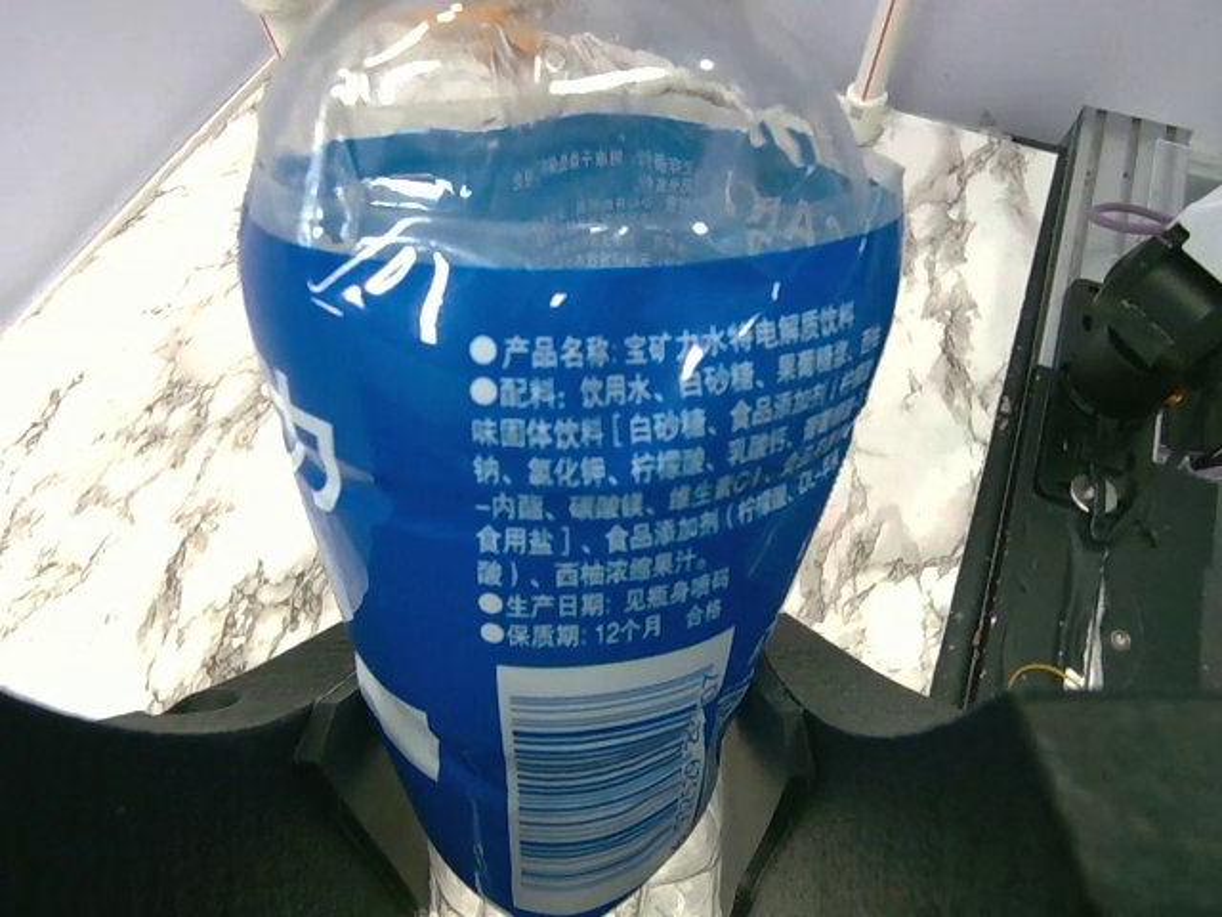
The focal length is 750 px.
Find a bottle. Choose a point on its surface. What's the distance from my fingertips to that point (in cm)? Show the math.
Where the fingertips would meet: pixel (583, 563), depth ≈ 14.9 cm
Bottle: pixel (569, 247), depth ≈ 5.4 cm
Ahead = object depth - fingertip depth = 5.4 - 14.9 = -9.5 cm
Right of the fingertips ≈ 0.3 cm
Down from the fingertips ≈ -3.5 cm
Straight-line distance = √(ahead² + right² + down²) = √((-9.5)² + 0.3² + (-3.5)²) = 10.1 cm
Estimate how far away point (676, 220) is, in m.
0.056
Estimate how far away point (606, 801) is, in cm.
7.9
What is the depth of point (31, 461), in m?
0.517
